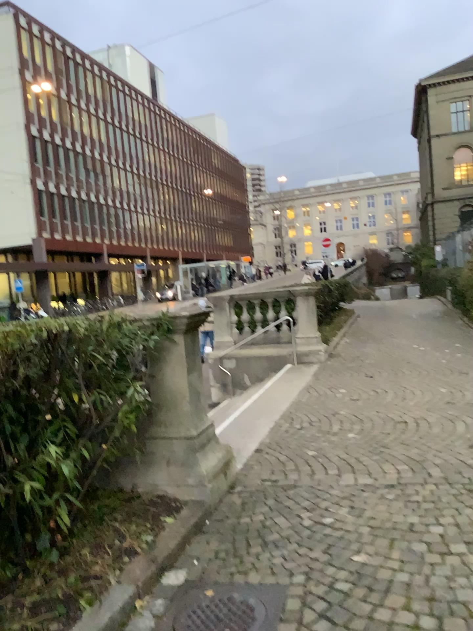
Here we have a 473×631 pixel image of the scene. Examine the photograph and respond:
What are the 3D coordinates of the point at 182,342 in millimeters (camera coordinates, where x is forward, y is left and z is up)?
(3955, 403, -258)

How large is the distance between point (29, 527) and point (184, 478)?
1.20m

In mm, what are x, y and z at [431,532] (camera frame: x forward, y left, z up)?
(3086, -1158, -1324)

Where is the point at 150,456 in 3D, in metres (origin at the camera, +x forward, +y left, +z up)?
(3.89, 0.64, -1.10)

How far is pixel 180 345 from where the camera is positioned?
3943mm

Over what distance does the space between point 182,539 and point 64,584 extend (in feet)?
2.65

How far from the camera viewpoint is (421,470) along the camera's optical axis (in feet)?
13.2

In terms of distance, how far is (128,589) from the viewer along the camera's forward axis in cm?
273

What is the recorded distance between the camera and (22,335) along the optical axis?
263cm

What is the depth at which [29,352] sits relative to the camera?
2857 mm

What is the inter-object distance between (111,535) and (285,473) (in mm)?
1605

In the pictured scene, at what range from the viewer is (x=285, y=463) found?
4.52m

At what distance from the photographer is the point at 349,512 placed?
3.48 meters

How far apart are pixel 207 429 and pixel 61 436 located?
1389 millimetres

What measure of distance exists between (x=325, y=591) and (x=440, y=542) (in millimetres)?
783

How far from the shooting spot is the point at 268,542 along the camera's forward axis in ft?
10.6

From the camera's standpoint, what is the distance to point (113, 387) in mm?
3395
